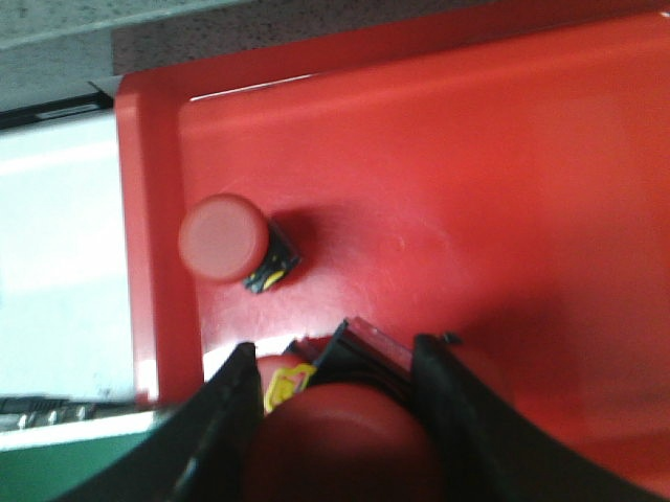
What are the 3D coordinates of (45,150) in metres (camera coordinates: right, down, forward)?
(-0.179, -0.055, 0.316)

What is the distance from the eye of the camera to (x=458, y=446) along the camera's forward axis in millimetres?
84

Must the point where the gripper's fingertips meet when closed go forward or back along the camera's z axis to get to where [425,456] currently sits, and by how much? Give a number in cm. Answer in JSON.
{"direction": "back", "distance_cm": 2.6}

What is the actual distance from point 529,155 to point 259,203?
14.9 cm

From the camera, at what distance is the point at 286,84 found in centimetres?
29.5

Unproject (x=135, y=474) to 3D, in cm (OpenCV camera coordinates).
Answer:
(-2.7, 3.1, 6.8)

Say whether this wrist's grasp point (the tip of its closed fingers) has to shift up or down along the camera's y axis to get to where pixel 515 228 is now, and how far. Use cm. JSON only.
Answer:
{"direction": "up", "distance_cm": 3.8}

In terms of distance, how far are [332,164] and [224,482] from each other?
22.0cm

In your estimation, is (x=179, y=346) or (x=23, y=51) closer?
(x=23, y=51)

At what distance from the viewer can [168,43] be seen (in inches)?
9.53

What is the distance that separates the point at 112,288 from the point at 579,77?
0.282 metres

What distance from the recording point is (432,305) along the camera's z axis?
267mm

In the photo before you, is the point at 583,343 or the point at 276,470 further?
the point at 583,343

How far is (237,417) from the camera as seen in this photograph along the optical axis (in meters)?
0.091

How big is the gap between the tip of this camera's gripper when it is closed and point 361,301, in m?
0.155

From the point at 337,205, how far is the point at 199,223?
91 mm

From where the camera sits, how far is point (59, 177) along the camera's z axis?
312 millimetres

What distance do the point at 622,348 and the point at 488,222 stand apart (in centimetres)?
8.9

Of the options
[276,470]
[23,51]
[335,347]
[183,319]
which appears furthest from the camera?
[183,319]

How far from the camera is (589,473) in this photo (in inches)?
2.58

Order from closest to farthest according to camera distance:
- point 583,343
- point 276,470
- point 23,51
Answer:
1. point 276,470
2. point 23,51
3. point 583,343

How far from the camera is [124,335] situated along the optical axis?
0.287 m

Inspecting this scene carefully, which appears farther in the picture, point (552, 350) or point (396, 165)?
point (396, 165)

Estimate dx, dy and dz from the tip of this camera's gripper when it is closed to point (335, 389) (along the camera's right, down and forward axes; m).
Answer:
(-0.001, -0.003, -0.019)

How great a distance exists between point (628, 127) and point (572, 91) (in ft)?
0.112

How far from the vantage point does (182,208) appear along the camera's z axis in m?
0.296

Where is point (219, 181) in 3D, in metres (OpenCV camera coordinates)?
(-0.068, -0.034, 0.295)
